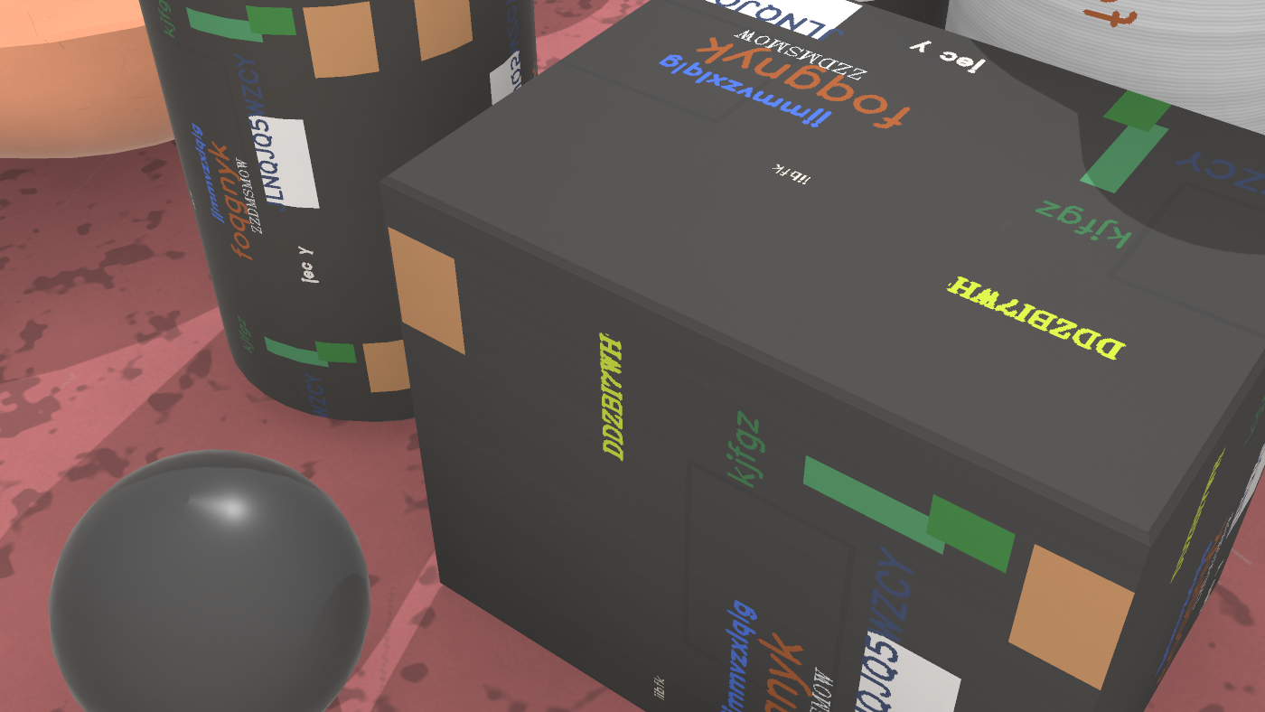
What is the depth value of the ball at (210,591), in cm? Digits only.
18.2
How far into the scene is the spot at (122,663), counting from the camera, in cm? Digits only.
18.2
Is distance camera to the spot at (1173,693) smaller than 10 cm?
No.
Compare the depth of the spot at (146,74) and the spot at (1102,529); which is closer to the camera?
spot at (1102,529)
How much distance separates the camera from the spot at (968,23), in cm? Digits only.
22.2
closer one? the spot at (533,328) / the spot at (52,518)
spot at (533,328)
